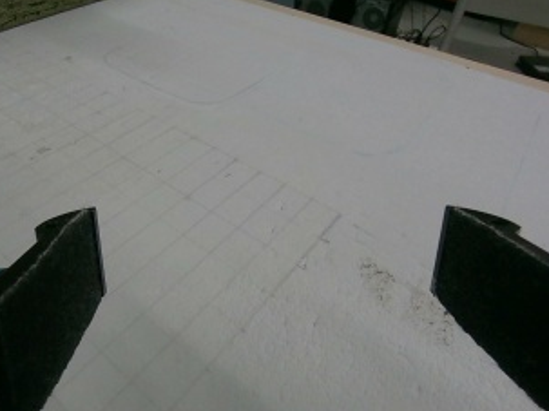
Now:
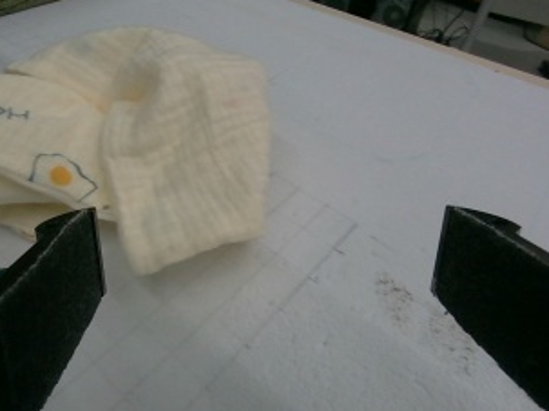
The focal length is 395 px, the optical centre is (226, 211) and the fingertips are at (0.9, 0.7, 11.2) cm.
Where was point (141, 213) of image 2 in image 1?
[135, 211]
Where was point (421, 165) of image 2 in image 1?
[399, 159]
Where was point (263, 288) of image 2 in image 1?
[255, 277]
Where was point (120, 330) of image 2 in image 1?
[122, 321]
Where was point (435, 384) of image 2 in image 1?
[418, 355]
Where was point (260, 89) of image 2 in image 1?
[244, 93]
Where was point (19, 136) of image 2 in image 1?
[11, 142]
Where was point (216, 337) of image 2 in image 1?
[214, 323]
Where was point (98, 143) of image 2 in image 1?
[88, 147]
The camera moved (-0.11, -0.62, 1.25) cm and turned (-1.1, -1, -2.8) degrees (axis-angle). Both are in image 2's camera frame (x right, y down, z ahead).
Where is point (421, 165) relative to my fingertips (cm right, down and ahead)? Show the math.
Match in image 1: (399, 159)
Lens distortion: small
Corrected for the turn = (399, 159) rotated by (1.1, 1, 2.8) degrees = (410, 160)
Shift in x = 410 - 421 = -11 px
Pixels from centre = 410 - 226 = 184 px
Depth = (focal length * move right - pixels from centre * move ahead) / shift = (395 * (-0.11) - 184 * 1.25) / (-11) = (-43.45 - 230) / (-11) = -273.45 / (-11) = 24.9 cm
Right of the camera = (x - centre x) * depth / focal length = (421 - 226) * 24.9 / 395 = 12.3 cm
Down from the camera = (y - centre y) * depth / focal length = (165 - 211) * 24.9 / 395 = -2.9 cm
From the fingertips = (right, down, depth) - fingertips = (12.3, -2.9, 24.9) - (0.9, 0.7, 11.2) = (11.4, -3.6, 13.7) cm
If I closed now, would that point be between the fingertips? no
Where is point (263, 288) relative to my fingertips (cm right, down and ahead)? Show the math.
Match in image 1: (255, 277)
Lens distortion: small
Corrected for the turn = (255, 277) rotated by (1.1, 1, 2.8) degrees = (259, 271)
Shift in y = 271 - 288 = -17 px
Pixels from centre = 271 - 211 = 60 px
Depth = (focal length * move down - pixels from centre * move ahead) / shift = (395 * (-0.62) - 60 * 1.25) / (-17) = (-244.9 - 75) / (-17) = -319.9 / (-17) = 18.8 cm
Right of the camera = (x - centre x) * depth / focal length = (263 - 226) * 18.8 / 395 = 1.8 cm
Down from the camera = (y - centre y) * depth / focal length = (288 - 211) * 18.8 / 395 = 3.7 cm
From the fingertips = (right, down, depth) - fingertips = (1.8, 3.7, 18.8) - (0.9, 0.7, 11.2) = (0.9, 3.0, 7.6) cm
If I closed now, would that point be between the fingertips? no
